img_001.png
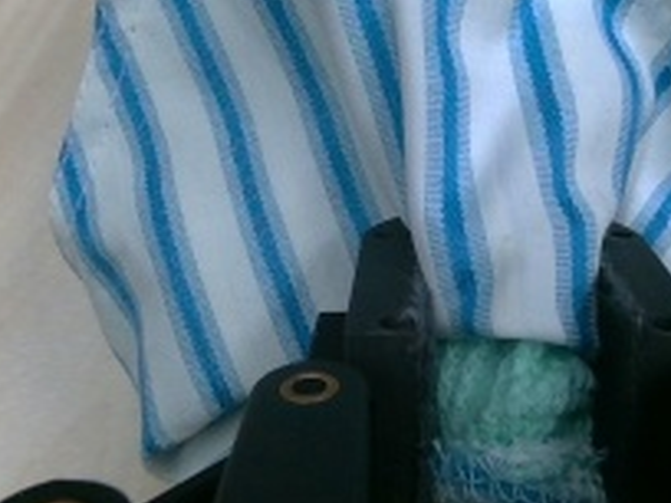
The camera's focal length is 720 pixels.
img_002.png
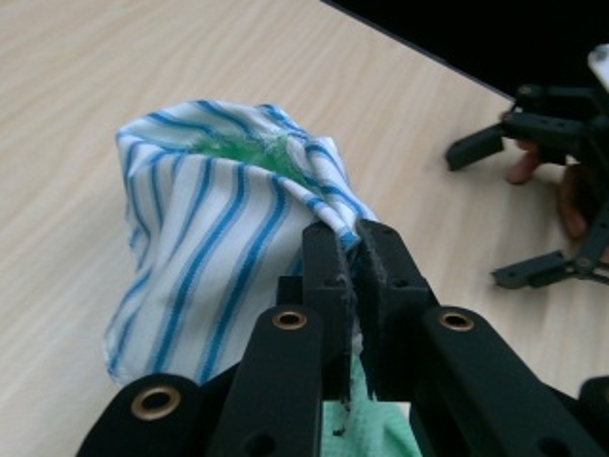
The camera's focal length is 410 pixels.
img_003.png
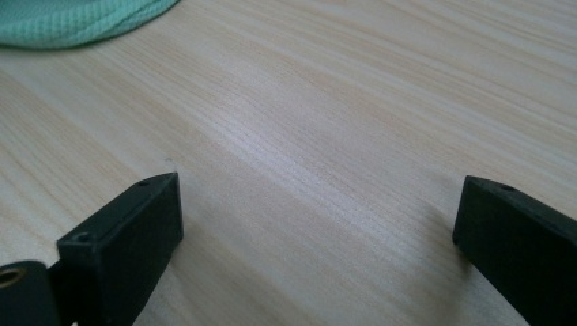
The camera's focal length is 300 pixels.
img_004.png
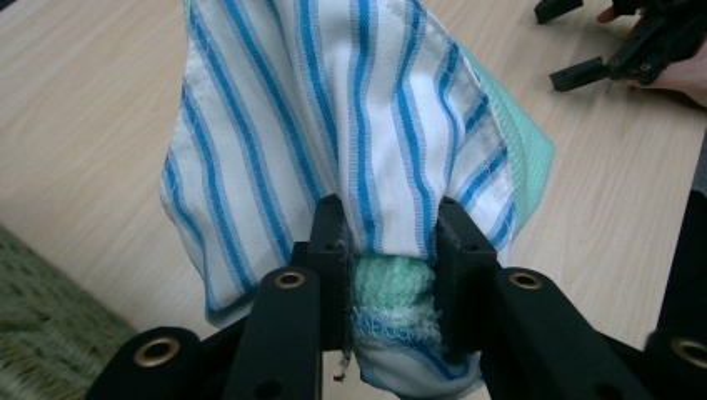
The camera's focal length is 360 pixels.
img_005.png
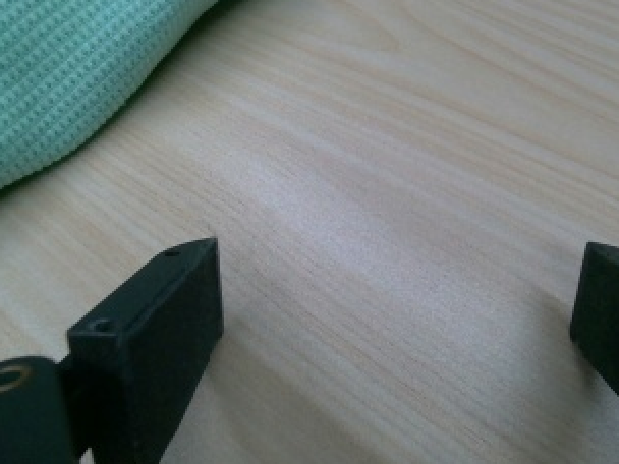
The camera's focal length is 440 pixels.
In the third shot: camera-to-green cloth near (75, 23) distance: 13.8 centimetres.
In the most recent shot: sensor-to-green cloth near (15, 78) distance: 12.3 centimetres.
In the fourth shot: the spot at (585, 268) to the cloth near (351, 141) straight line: 26.8 centimetres.
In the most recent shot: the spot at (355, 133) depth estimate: 13.0 centimetres.
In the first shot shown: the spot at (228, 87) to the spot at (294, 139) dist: 1.3 centimetres.
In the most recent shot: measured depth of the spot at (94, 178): 13.0 centimetres.
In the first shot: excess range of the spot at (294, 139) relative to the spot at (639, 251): 2.5 centimetres.
